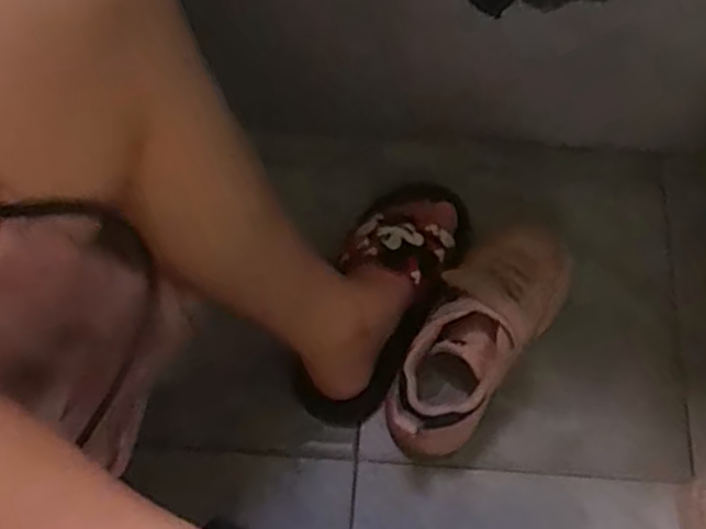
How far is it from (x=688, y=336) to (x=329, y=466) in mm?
363

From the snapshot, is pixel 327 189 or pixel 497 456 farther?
pixel 327 189

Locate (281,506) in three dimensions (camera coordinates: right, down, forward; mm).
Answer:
(-64, 219, 671)

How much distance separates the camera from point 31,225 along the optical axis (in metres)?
0.35

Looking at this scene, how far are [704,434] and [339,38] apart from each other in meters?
0.49

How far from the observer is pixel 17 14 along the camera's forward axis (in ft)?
1.00

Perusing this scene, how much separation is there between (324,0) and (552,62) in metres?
0.23

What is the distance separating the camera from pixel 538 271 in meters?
0.66

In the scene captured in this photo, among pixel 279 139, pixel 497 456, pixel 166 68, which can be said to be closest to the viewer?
pixel 166 68

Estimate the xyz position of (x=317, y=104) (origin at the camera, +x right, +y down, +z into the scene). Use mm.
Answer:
(-36, -163, 755)

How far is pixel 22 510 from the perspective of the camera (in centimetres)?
30.0

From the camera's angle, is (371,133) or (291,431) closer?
(291,431)

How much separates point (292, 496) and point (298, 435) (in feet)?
0.18

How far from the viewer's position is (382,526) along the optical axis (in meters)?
0.66

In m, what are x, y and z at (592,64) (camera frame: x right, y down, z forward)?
(0.235, -0.197, 0.715)

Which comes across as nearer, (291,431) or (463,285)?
(463,285)

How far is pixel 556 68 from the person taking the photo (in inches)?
28.44

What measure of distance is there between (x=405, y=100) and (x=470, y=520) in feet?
1.35

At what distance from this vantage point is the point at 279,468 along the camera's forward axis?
67.9cm

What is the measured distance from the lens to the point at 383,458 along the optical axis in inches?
26.26

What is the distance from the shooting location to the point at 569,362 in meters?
0.71

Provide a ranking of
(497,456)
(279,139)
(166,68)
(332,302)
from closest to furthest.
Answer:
(166,68)
(332,302)
(497,456)
(279,139)

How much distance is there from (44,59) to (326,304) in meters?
0.31
